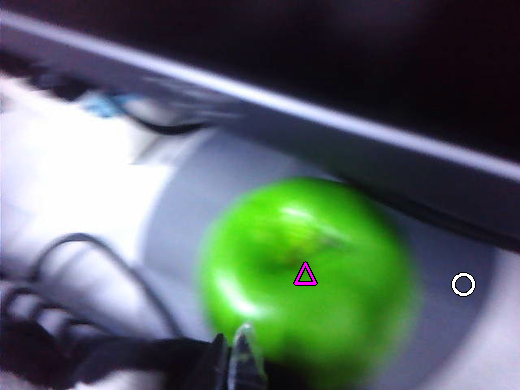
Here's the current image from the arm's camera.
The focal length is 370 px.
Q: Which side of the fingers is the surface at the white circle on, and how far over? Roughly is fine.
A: right by 10 cm
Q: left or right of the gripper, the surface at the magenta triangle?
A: right
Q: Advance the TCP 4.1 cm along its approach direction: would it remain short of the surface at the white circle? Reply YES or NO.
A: YES
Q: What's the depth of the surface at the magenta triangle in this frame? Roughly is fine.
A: about 12 cm
